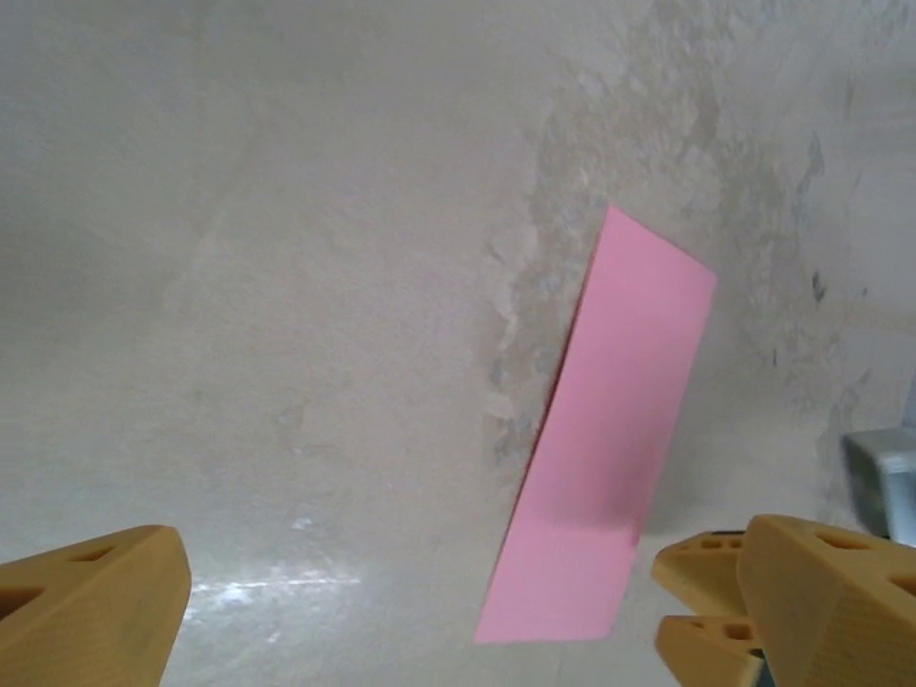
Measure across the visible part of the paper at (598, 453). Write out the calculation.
Real size: about 20.1 cm
Endpoints: (540, 640), (665, 241)
Size in the image = sqrt((665 - 540)^2 + (640 - 241)^2) = 418 px
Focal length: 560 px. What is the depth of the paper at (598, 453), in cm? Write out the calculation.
Depth = focal length * real size / size in the image = 560 * 20.1 / 418 = 26.9 cm
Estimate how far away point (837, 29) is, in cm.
35.0
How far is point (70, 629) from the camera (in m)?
0.068
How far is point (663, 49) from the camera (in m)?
0.247
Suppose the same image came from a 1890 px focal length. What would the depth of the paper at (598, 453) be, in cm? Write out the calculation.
Depth = focal length * real size / size in the image = 1890 * 20.1 / 418 = 90.9 cm
